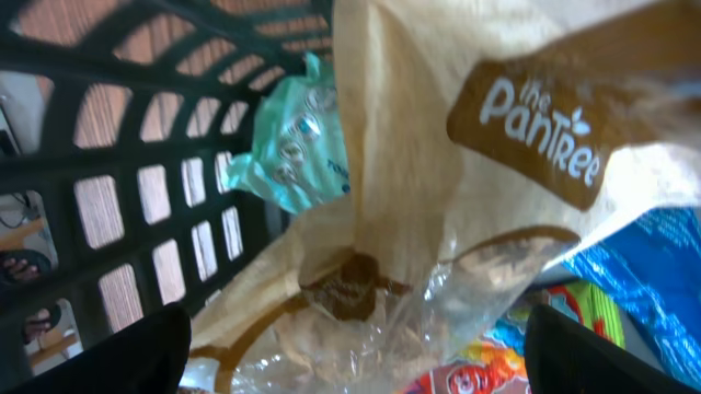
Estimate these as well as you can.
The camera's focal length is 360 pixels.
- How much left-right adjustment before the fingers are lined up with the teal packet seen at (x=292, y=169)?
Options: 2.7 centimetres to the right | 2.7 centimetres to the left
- 2.7 centimetres to the left
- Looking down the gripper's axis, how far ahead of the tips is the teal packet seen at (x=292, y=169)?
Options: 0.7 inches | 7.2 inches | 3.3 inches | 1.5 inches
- 3.3 inches
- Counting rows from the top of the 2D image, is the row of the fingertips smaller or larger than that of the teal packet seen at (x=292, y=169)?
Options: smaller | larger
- larger
